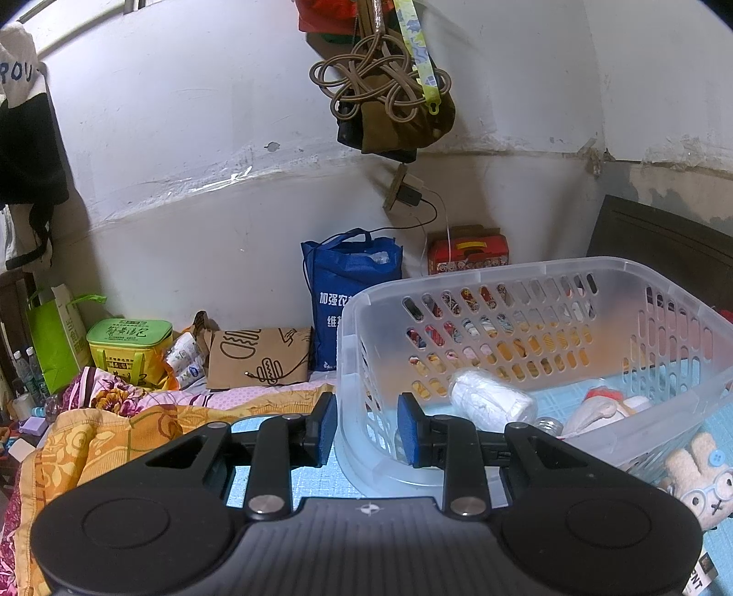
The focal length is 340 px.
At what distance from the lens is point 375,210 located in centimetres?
93.0

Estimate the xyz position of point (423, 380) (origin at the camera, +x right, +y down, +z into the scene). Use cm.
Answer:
(4.4, 4.5, 27.3)

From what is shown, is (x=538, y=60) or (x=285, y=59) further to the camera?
(x=538, y=60)

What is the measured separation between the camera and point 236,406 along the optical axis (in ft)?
2.56

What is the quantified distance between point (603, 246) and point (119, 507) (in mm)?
1358

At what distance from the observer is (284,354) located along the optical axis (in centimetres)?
95.8

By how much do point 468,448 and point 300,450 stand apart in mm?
50

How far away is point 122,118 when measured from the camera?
651 mm

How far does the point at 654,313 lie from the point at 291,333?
92.8cm

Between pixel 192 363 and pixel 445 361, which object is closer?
pixel 445 361

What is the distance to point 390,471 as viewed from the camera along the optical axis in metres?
0.11

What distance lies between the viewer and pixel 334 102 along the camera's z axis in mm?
620

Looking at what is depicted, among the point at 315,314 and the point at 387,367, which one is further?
the point at 315,314

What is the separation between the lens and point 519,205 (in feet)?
3.27

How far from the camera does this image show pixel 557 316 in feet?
0.86

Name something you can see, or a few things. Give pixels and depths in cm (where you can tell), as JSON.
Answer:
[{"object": "bunny plush", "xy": [697, 477]}, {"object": "clear plastic basket", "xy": [527, 284]}, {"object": "blue bag", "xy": [348, 294]}, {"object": "white roll", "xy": [493, 399], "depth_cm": 23.2}]

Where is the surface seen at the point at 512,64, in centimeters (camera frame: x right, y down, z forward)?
(46.2, -83.6, 78.3)

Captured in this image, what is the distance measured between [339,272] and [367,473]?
770 millimetres
